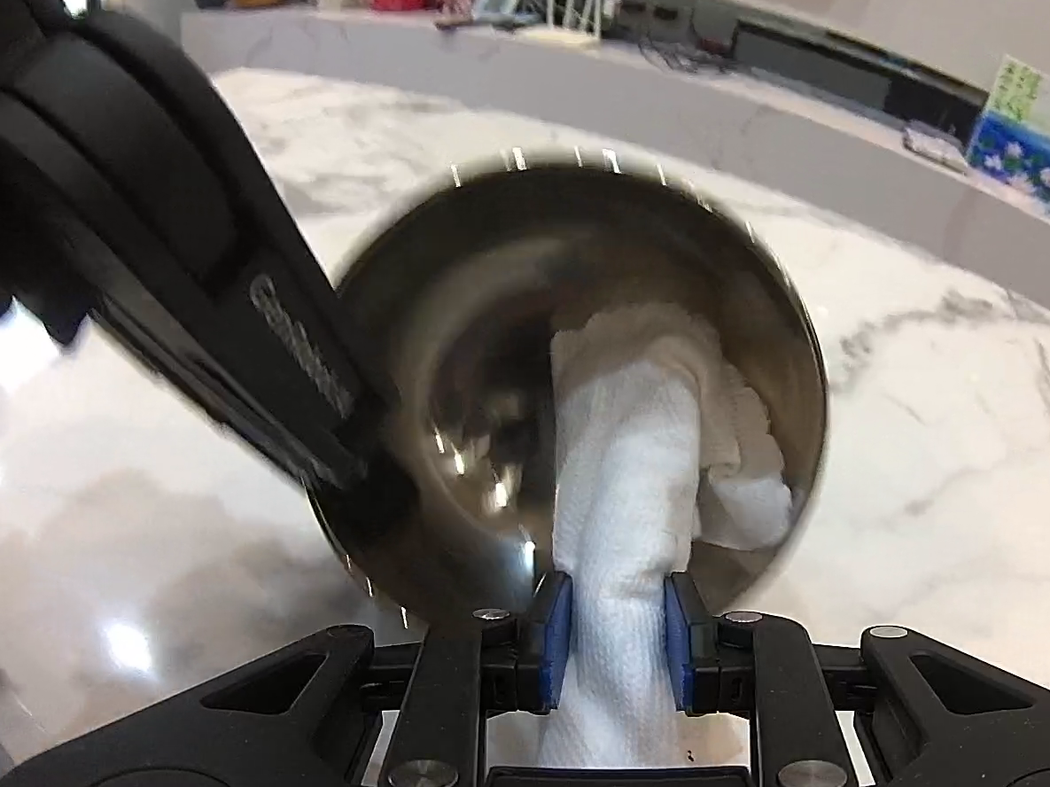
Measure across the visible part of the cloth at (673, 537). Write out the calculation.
Actual size ≈ 5.0 cm
Opposite edges: (554, 533), (779, 541)
Apparent size = √((779 − 554)² + (541 − 533)²) = 225 px
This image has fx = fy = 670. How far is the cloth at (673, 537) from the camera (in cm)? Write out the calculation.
Depth = focal length × actual size ÷ apparent size = 670 × 5.0 ÷ 225 = 14.9 cm
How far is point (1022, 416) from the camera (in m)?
0.33
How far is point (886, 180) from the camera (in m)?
1.25
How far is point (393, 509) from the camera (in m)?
0.14
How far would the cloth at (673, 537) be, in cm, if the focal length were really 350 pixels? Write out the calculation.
Depth = focal length × actual size ÷ apparent size = 350 × 5.0 ÷ 225 = 7.8 cm
